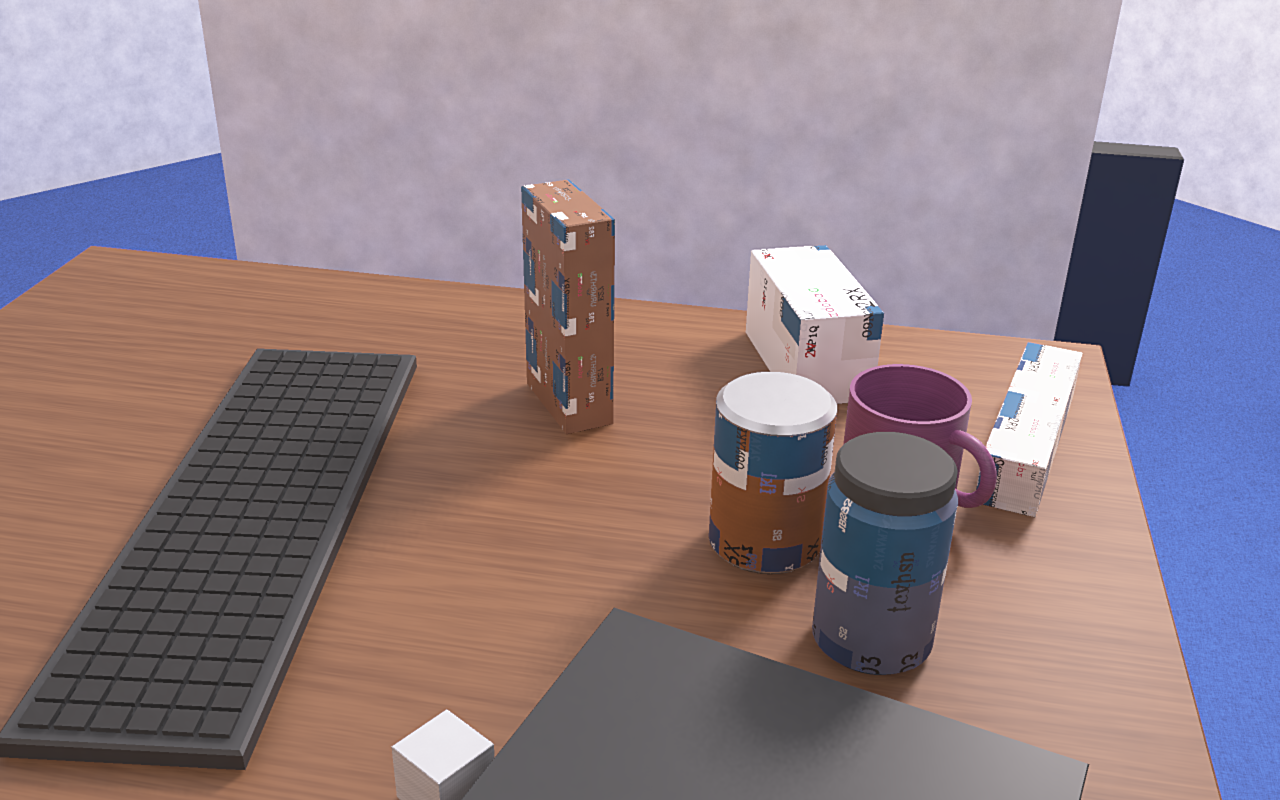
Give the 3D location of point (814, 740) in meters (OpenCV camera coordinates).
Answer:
(0.086, 0.168, 0.629)

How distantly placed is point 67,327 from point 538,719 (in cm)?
66.1

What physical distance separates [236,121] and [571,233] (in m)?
0.752

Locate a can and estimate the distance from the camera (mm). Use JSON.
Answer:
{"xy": [771, 471], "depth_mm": 764}

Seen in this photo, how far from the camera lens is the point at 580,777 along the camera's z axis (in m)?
0.605

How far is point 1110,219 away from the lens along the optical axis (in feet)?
8.750

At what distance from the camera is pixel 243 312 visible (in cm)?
111.4

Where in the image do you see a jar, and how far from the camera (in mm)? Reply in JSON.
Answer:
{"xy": [884, 552], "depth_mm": 679}

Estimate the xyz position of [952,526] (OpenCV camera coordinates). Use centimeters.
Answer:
(16.9, 6.9, 69.2)

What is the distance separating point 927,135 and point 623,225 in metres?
0.345

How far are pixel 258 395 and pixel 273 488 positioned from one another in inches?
5.33

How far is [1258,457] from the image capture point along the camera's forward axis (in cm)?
260.1

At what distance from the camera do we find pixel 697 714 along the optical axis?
64.3 centimetres

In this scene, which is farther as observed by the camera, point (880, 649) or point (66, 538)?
point (66, 538)

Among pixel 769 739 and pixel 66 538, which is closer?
pixel 769 739

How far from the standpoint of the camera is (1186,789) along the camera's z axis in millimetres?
658

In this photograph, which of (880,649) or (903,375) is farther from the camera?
(903,375)

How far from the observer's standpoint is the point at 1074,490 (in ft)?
2.941

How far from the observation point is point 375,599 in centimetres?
77.9
